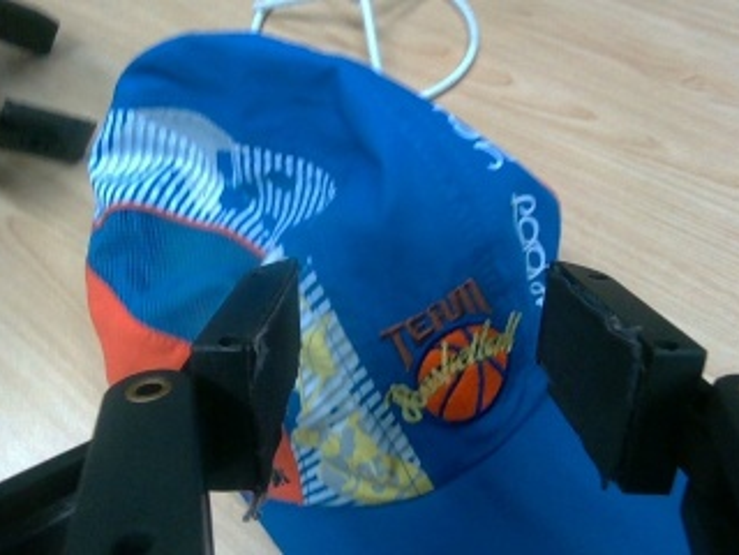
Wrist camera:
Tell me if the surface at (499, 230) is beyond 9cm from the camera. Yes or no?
yes
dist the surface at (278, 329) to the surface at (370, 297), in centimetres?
~5.1cm
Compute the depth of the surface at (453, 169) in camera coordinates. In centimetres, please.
13.3cm.
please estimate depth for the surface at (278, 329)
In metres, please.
Somewhere near 0.085m.
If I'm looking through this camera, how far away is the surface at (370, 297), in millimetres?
133mm.
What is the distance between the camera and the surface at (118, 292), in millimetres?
Somewhere near 186mm.
